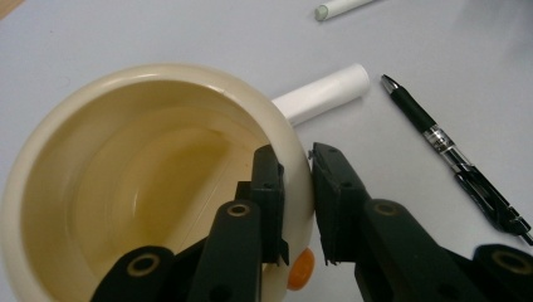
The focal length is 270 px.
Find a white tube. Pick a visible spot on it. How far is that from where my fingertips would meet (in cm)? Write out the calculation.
Where the fingertips would meet: pixel (290, 169), depth ≈ 11.4 cm
White tube: pixel (345, 84), depth ≈ 19.3 cm
Ahead = object depth − fingertip depth = 19.3 − 11.4 = 7.9 cm
Right of the fingertips ≈ 4.6 cm
Down from the fingertips ≈ -5.4 cm
Straight-line distance = √(ahead² + right² + down²) = √(7.9² + 4.6² + (-5.4)²) = 10.6 cm
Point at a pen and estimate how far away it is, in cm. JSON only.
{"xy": [502, 215], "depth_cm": 17.5}
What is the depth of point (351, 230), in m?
0.075
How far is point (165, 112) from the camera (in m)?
0.136
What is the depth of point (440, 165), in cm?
19.5
